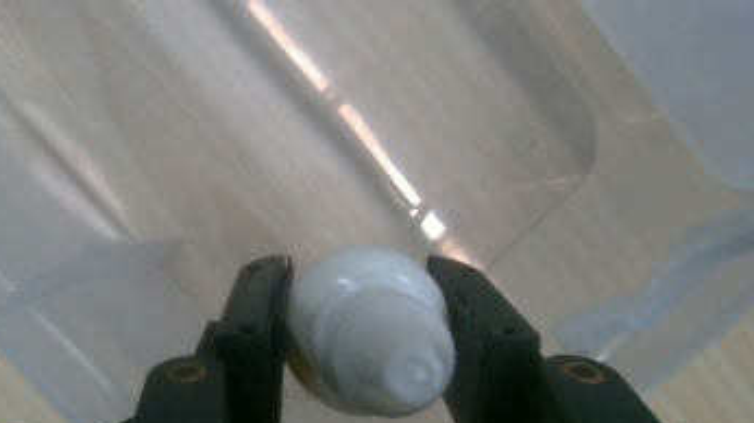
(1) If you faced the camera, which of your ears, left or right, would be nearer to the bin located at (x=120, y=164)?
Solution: right
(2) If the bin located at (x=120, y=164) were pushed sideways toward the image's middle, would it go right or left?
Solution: right
